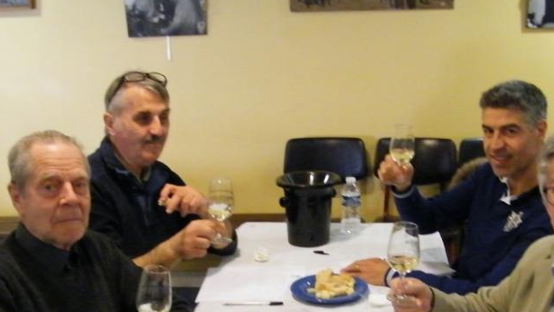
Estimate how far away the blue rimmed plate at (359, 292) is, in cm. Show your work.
Opposite edges: (289, 287), (367, 295)
Physical size ≈ 25.0 cm
Size in pixels = sqrt((367 - 289)^2 + (295 - 287)^2) = 78 px
Focal length ≈ 670 px
Depth = focal length * physical size / size in pixels = 670 * 25.0 / 78 = 214.7 cm
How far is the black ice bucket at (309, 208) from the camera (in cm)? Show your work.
Opposite edges: (309, 170), (309, 247)
Physical size ≈ 30.7 cm
Size in pixels = 247 - 170 = 77 px
Depth = focal length * physical size / size in pixels = 670 * 30.7 / 77 = 267.1 cm
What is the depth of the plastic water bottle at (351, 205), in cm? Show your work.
Opposite edges: (351, 176), (351, 234)
Physical size ≈ 26.5 cm
Size in pixels = 234 - 176 = 58 px
Depth = focal length * physical size / size in pixels = 670 * 26.5 / 58 = 306.1 cm
